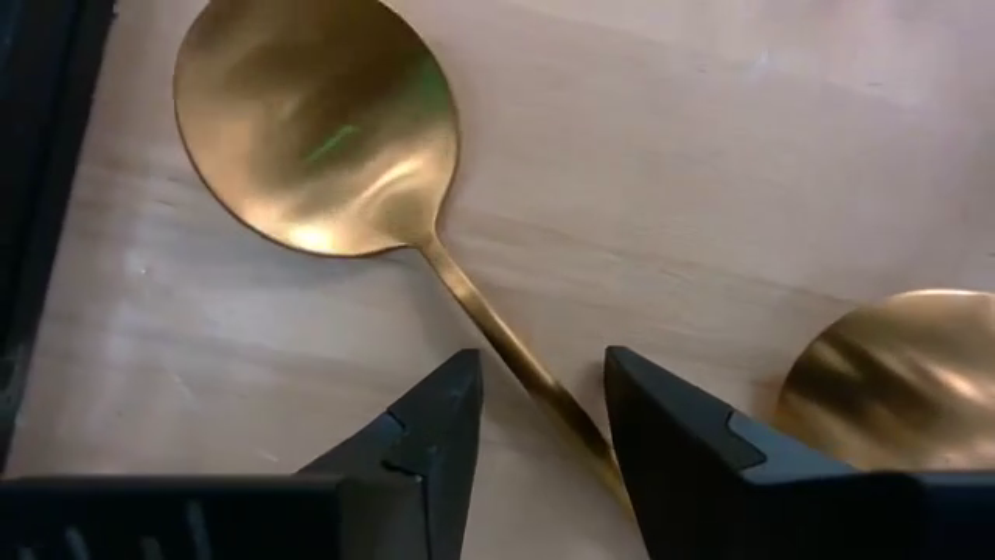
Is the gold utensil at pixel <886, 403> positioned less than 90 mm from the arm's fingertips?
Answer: Yes.
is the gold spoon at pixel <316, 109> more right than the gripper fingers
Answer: No.
